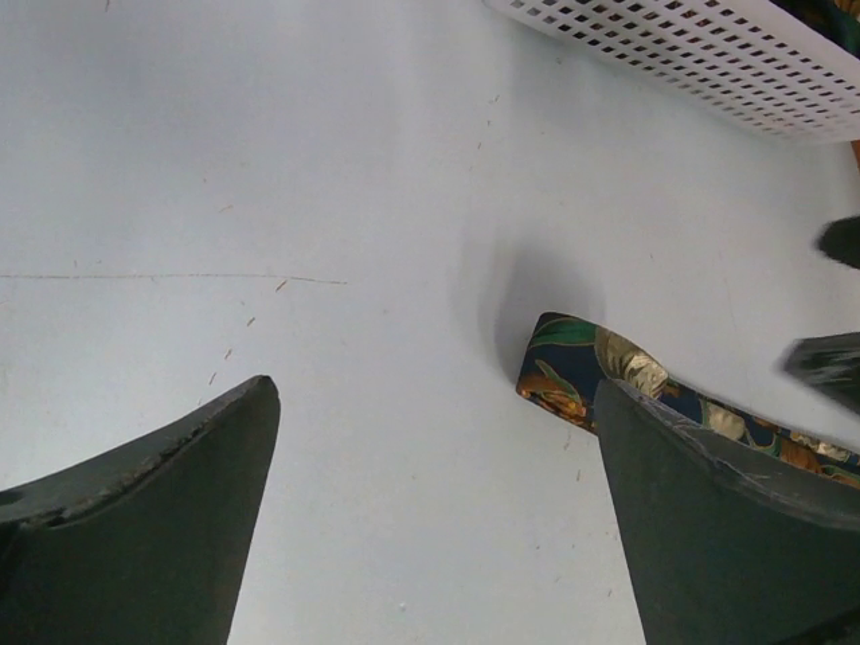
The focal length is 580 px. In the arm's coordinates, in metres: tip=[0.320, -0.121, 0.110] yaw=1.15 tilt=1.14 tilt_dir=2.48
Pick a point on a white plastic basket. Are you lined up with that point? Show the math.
White plastic basket: at (728, 50)
Where the gripper would land if it went straight down: (319, 409)
Offset right in the picture ≈ 0.187 m
Offset up in the picture ≈ 0.184 m
Picture right, in the arm's axes = (cos(yaw), sin(yaw)) = (cos(1.15), sin(1.15)) = (0.408, 0.913)
Picture up, in the arm's axes = (-sin(yaw), cos(yaw)) = (-0.913, 0.408)
Move = offset right · picture right + offset up · picture up = 0.187 · (0.408, 0.913) + 0.184 · (-0.913, 0.408) = (-0.092, 0.246) m
New position = tip + move = (0.320, -0.121) + (-0.092, 0.246) = (0.228, 0.125) m
Length of the move = √((-0.092)² + 0.246²) = 0.263 m
Lined up (within 0.02 m)? 0.263 ≥ 0.02, so no
